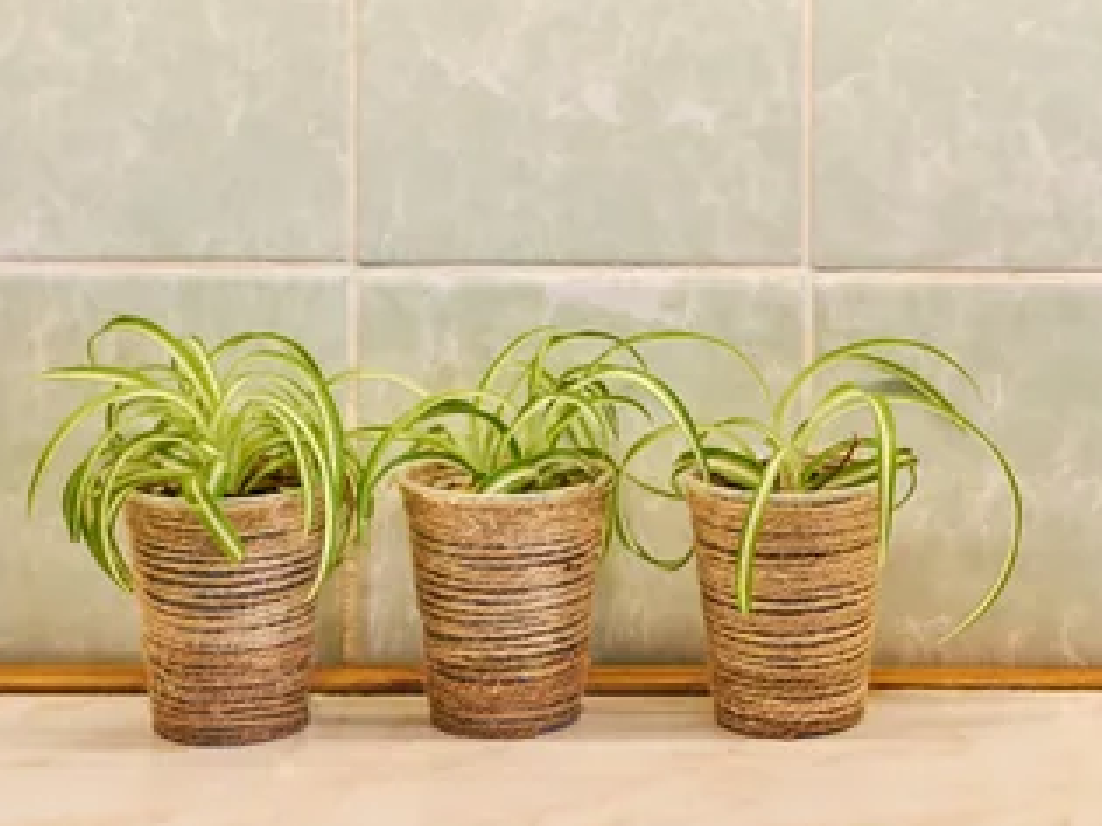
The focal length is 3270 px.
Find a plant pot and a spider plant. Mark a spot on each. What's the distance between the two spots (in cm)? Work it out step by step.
Plant pot: pixel (502, 600), depth ≈ 140.2 cm
Spider plant: pixel (844, 446), depth ≈ 143.7 cm
Gap in the image plane ≈ 16.0 cm
Depth gap = 143.7 - 140.2 = 3.5 cm
Distance = sqrt(gap in the image plane^2 + depth gap^2) = sqrt(16.0^2 + 3.5^2) = 16.4 cm
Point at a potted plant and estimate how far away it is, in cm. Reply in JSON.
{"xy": [211, 516], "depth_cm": 135.4}
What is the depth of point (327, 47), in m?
1.493
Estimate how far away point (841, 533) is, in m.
1.397
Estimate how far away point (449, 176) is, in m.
1.499
